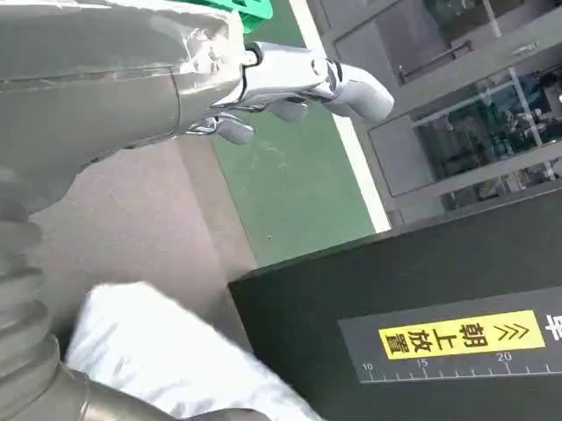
Report the depth value at the point at (531, 264). Give it in cm. Roughly is fine. Tell me briefly.
The point at (531, 264) sits about 17 centimetres away.

Please verify whether the lens is less than 40 centimetres from the point at (409, 376).
yes

How far into the scene is the point at (436, 329), counting from the camera in cm? Roughly is fine. Tell me briefly.
20 centimetres.

Which is closer: the point at (517, 308), the point at (395, 244)? Tell me briefly.
The point at (517, 308) is in front.

